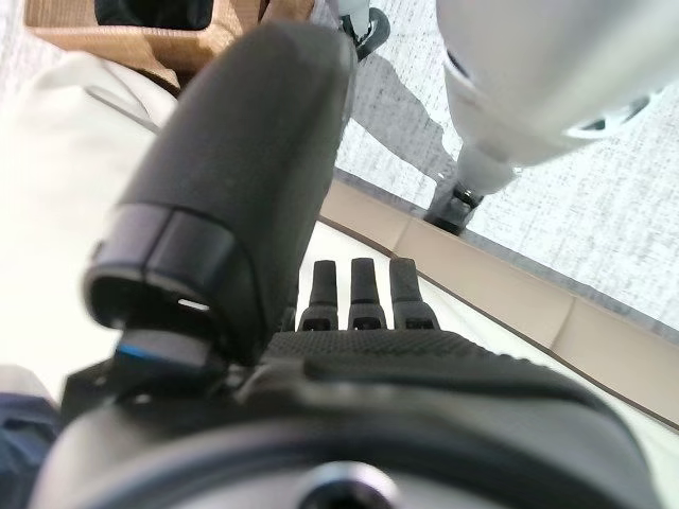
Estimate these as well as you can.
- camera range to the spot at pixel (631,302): 0.56 meters
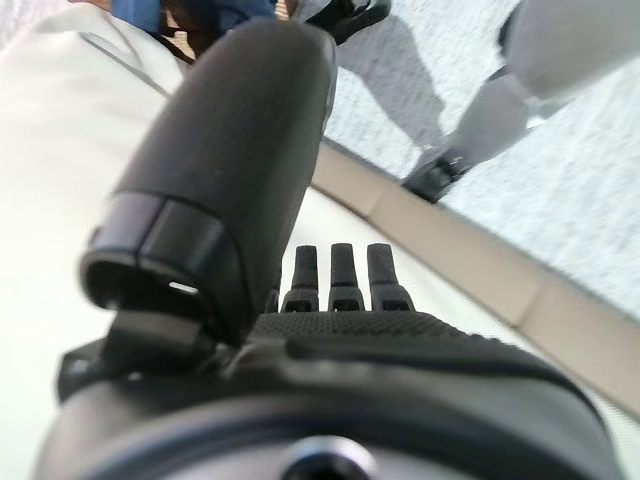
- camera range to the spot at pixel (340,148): 0.64 meters
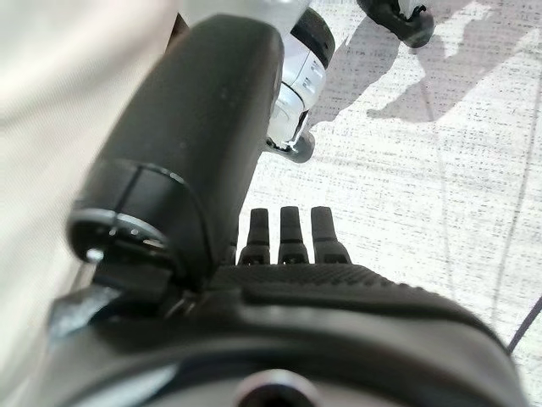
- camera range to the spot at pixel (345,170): 0.57 meters
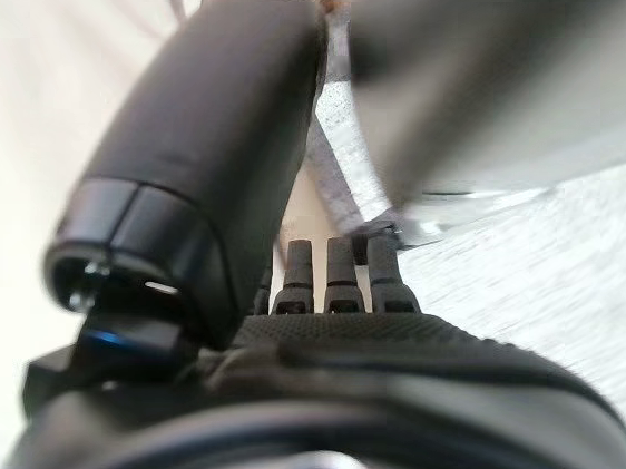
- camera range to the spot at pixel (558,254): 0.57 meters
